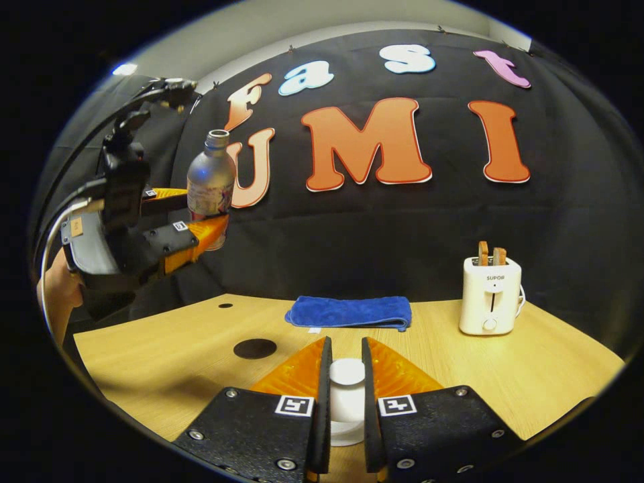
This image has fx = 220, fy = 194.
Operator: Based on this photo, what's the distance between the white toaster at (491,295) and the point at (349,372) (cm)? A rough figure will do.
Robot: roughly 35 cm
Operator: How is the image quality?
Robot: The image is well lit and mostly clear, with strong fisheye distortion and dark corners.
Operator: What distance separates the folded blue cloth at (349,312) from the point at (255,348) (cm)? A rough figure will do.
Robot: roughly 26 cm
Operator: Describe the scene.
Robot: A gripper with orange fingers holds a white object over a light wooden table, where a folded blue cloth and a white toaster with bread in it also sit. On the left, a second gripper holds up a clear bottle. Colorful letters spelling "Fast UMI" hang on a dark cloth backdrop.
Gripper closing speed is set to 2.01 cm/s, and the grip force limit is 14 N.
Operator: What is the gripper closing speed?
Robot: The gripper closing speed is 2.01 cm/s.
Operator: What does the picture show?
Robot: It shows a wide-angle view of two orange-fingered grippers at a wooden table, one holding a white object and the other a bottle, with a blue cloth and a toaster nearby.
